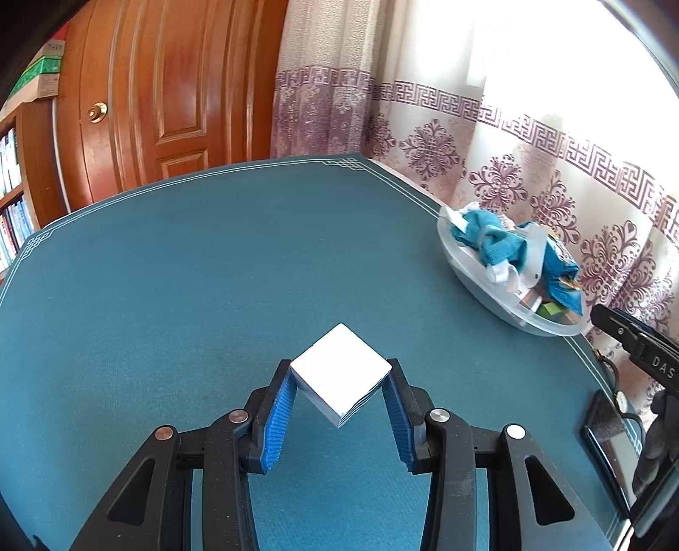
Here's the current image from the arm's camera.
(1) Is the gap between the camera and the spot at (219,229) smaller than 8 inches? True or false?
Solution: false
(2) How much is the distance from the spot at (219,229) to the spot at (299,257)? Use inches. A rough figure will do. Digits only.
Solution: 4
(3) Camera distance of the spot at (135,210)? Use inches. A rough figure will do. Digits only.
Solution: 11
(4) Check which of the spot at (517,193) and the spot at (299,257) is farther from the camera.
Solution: spot at (517,193)
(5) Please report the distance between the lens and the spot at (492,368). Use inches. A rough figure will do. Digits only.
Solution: 7
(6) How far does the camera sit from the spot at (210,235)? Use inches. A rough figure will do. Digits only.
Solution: 10
